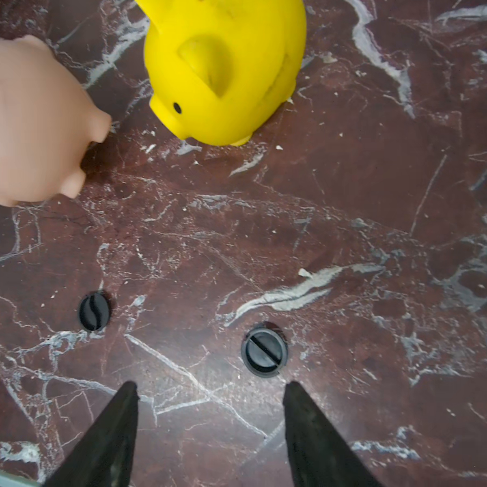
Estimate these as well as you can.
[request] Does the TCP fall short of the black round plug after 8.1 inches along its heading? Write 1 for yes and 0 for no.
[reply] 0
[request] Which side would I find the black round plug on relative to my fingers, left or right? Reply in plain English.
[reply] From what I can see, right.
